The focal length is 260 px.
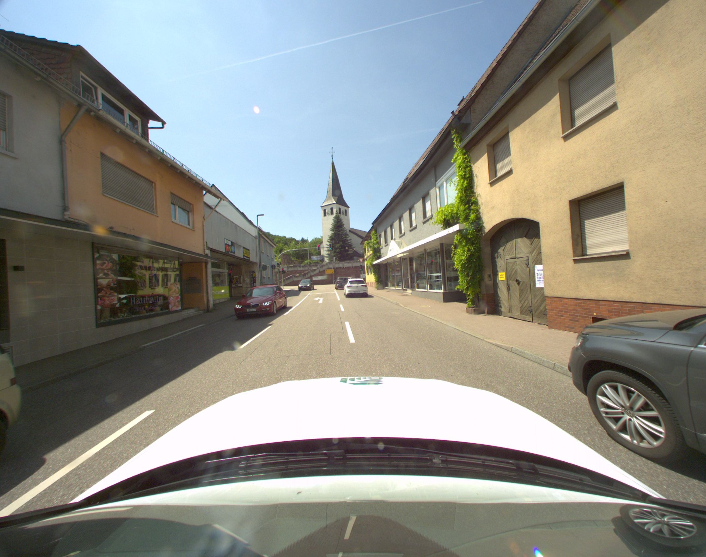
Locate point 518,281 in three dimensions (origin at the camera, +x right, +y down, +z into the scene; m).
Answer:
(4.82, 0.14, 7.91)

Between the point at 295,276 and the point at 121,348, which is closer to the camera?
the point at 121,348

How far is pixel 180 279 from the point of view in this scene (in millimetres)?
14026

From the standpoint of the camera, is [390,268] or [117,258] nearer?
[117,258]

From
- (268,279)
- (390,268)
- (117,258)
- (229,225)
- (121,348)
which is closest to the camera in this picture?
(121,348)

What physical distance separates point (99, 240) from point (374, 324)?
8150mm

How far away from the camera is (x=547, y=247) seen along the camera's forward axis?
21.1 feet

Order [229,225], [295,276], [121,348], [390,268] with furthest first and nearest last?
[295,276], [390,268], [229,225], [121,348]

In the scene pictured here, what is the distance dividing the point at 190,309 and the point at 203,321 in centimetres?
347

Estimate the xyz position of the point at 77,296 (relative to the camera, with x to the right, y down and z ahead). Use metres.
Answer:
(-7.48, 0.50, 7.05)

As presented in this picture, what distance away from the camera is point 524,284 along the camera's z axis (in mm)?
7676

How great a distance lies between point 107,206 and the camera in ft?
27.1

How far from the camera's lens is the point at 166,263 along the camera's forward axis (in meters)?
11.5

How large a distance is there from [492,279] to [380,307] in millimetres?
5495

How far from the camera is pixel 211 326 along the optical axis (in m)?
10.8

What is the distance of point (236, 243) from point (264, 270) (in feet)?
21.6

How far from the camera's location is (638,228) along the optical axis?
4502 millimetres

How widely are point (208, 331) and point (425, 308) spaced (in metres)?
8.72

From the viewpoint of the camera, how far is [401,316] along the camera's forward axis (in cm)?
1027

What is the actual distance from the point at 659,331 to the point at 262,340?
720 cm

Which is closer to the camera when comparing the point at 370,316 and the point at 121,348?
the point at 121,348

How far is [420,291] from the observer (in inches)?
638

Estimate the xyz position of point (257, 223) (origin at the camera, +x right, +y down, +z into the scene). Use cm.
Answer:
(-1013, -537, 2669)
